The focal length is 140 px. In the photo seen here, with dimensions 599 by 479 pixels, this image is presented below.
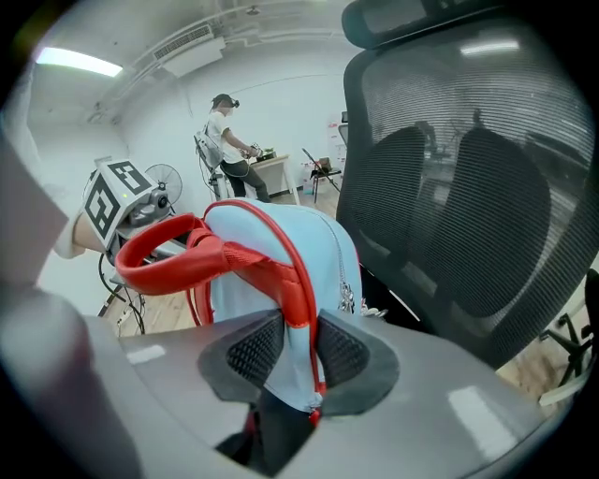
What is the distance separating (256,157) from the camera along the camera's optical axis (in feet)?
5.064

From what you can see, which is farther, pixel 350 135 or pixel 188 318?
pixel 188 318

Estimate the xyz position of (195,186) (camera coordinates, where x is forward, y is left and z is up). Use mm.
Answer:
(2284, 2032, 1057)

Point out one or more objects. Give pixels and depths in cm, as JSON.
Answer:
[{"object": "person", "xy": [225, 132], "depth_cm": 108.1}]

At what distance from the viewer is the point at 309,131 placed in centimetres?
215.9

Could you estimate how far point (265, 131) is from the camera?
2.060 m

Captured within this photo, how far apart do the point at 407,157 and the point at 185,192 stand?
10.965ft

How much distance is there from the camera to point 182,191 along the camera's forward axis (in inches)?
89.39

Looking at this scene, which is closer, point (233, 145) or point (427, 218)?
point (427, 218)

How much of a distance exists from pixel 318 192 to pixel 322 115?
1438 mm

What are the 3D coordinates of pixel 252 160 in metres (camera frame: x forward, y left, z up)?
(1.695, 0.637, 1.080)

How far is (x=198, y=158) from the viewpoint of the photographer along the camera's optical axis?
2052 millimetres

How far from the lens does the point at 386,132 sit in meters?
0.195

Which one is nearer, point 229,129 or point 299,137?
point 229,129

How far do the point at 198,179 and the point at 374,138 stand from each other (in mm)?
3047

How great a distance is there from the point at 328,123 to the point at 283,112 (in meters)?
0.804

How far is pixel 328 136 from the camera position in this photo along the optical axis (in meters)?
2.185

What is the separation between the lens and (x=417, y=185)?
173mm
